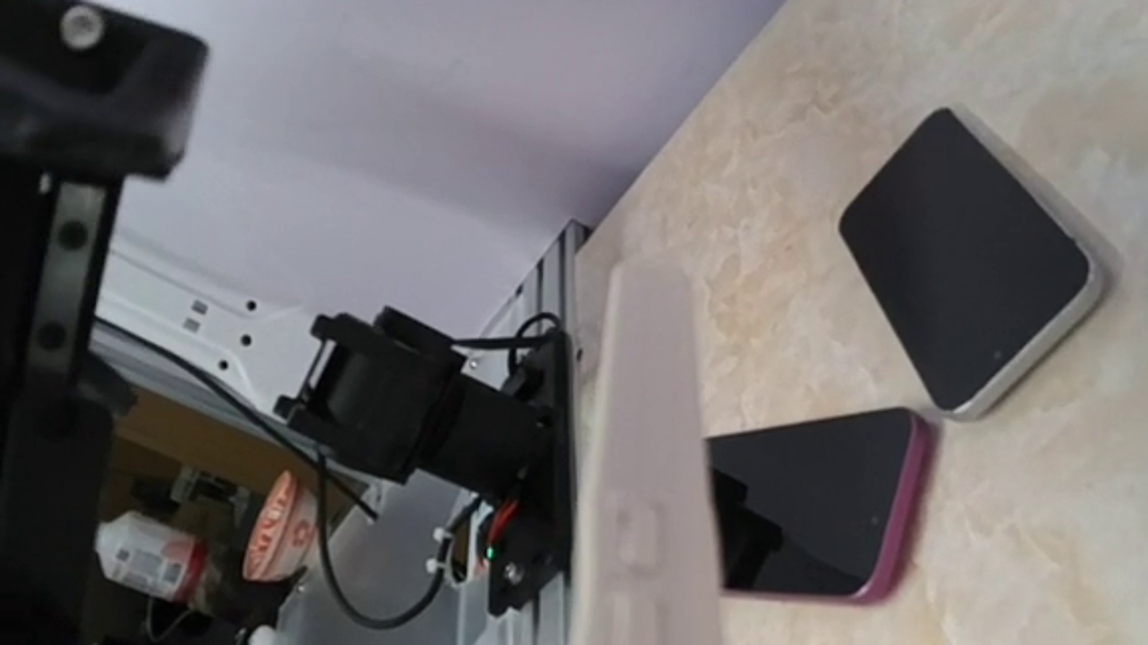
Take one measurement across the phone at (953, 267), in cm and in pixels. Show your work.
Physical size ~ 6.8 cm
Edges: (893, 326), (1030, 194)
Apparent size = sqrt((1030 - 893)**2 + (326 - 194)**2) = 190 px
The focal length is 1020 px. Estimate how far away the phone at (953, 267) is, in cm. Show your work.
Distance = focal length * physical size / apparent size = 1020 * 6.8 / 190 = 36.5 cm
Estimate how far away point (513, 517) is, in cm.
58.6
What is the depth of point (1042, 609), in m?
0.277
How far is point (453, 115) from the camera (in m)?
0.685
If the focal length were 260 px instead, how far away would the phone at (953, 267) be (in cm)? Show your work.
Distance = focal length * physical size / apparent size = 260 * 6.8 / 190 = 9.3 cm
